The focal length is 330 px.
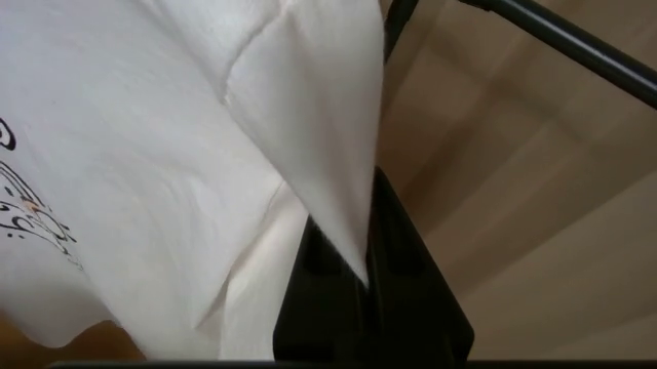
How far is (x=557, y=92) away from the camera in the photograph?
0.46m

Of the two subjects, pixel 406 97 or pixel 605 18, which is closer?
pixel 605 18

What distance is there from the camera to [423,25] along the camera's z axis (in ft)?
1.71

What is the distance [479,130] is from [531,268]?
0.953 ft

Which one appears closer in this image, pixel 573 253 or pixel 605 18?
pixel 605 18

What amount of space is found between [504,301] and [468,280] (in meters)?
0.08

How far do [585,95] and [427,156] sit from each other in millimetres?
267

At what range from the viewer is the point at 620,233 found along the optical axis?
50.3 cm

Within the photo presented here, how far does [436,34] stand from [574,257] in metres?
0.45

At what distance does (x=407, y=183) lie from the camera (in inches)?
28.53

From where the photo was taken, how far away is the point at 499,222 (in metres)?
0.62

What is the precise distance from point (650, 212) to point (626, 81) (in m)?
0.36

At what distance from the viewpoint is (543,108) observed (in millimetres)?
486

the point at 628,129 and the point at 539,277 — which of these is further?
the point at 539,277

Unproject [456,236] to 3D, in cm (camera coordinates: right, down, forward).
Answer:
(27.7, 10.8, 70.6)

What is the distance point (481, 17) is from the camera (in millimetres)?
470

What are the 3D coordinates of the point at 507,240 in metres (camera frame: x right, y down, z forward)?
(0.347, 0.105, 0.633)

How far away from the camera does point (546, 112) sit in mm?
485

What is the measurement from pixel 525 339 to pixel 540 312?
0.10m

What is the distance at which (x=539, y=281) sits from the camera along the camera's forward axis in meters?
0.63

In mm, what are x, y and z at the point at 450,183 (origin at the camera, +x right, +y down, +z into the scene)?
(244, -3, 654)
